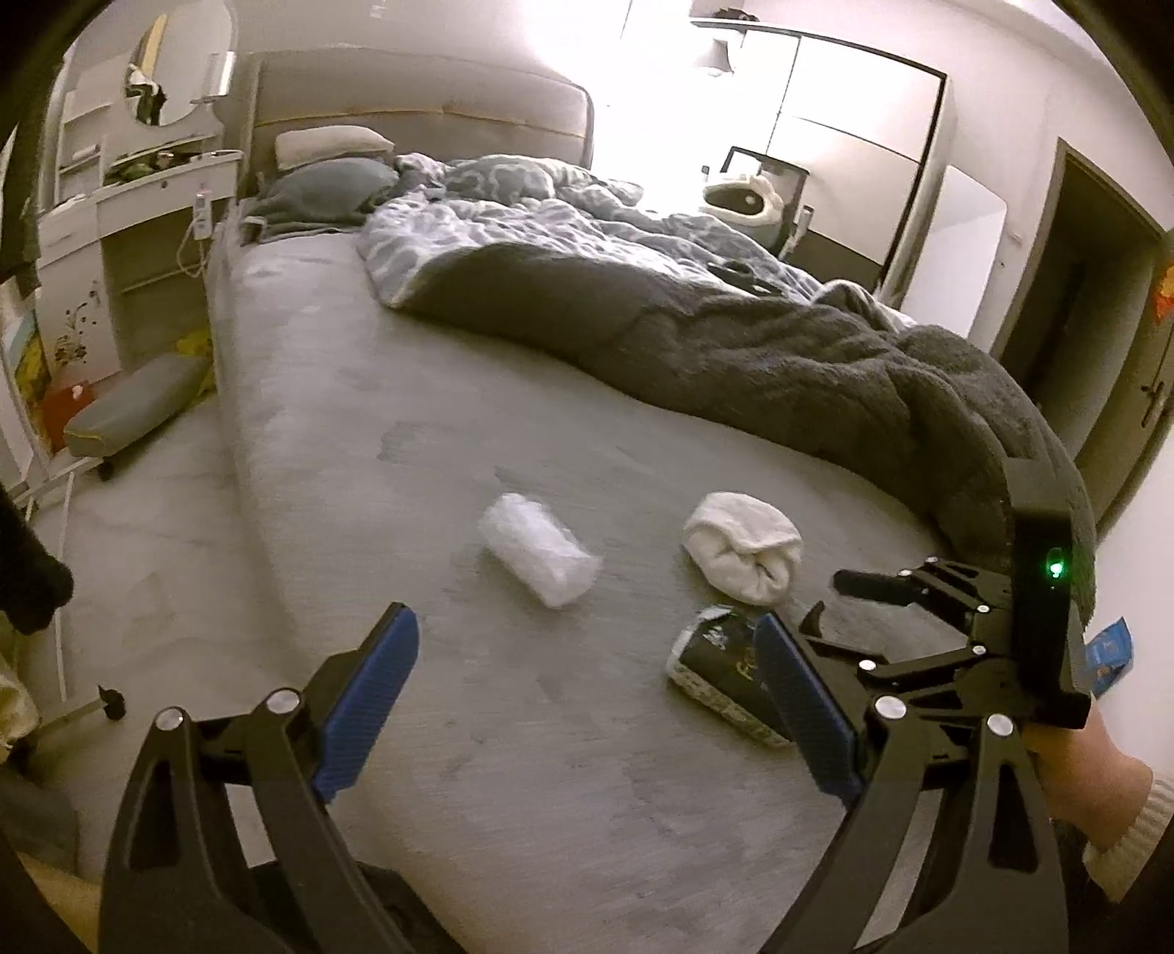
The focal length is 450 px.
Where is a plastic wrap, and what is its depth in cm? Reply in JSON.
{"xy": [539, 547], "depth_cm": 21.6}
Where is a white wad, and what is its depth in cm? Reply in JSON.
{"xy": [742, 543], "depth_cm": 24.0}
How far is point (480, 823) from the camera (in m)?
0.142
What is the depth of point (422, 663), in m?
0.189
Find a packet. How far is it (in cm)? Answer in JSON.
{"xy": [715, 668], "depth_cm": 18.6}
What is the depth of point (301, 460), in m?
0.273
